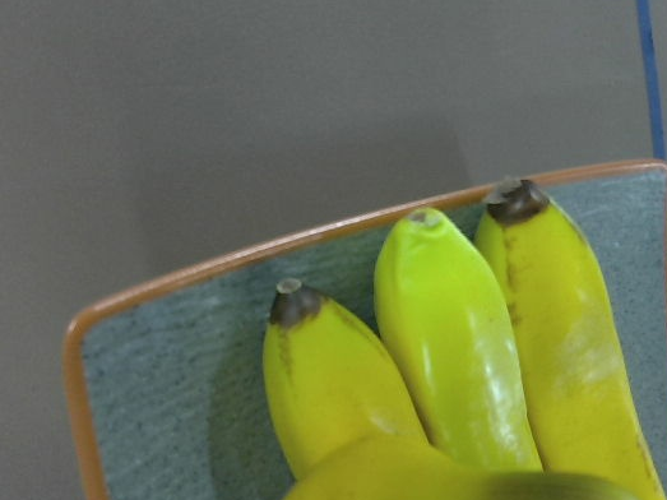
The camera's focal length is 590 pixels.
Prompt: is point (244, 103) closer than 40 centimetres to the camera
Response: Yep.

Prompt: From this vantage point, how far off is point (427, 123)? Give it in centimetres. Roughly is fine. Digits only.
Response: 24

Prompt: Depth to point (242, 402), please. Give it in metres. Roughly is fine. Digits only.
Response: 0.16

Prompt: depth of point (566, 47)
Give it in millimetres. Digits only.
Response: 275

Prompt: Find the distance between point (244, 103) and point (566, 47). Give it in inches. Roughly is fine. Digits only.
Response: 6

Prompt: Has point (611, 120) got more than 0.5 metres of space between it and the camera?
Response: Nope.

